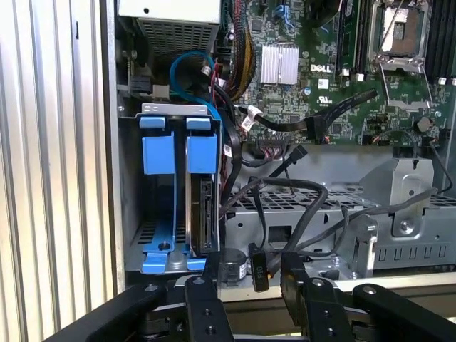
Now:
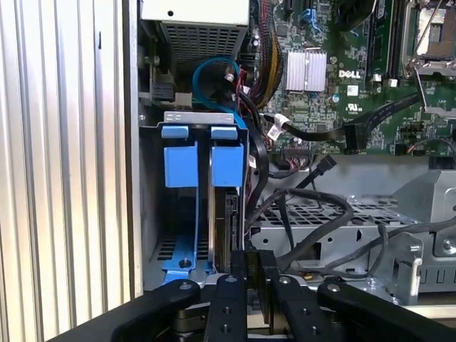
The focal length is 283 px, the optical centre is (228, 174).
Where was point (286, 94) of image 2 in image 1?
[260, 87]
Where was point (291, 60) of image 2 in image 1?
[265, 54]
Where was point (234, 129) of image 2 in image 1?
[208, 120]
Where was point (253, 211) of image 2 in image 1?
[228, 197]
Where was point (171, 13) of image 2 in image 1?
[147, 11]
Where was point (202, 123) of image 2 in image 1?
[178, 114]
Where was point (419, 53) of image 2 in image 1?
[384, 49]
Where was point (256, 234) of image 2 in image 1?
[231, 219]
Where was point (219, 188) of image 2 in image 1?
[195, 175]
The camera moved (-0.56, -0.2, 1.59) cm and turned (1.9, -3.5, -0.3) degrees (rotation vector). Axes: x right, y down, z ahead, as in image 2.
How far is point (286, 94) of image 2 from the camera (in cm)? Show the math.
Match in image 1: (260, 87)
Lens distortion: small
Corrected for the turn = (260, 87) rotated by (-1.9, 3.5, 0.3) degrees = (278, 97)
Shift in x = 278 - 286 = -8 px, too small to triangulate
Depth ≈ 31.5 cm
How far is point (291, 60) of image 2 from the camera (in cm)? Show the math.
Match in image 1: (265, 54)
Lens distortion: small
Corrected for the turn = (265, 54) rotated by (-1.9, 3.5, 0.3) degrees = (283, 64)
Shift in x = 283 - 291 = -8 px, too small to triangulate
Depth ≈ 30.5 cm
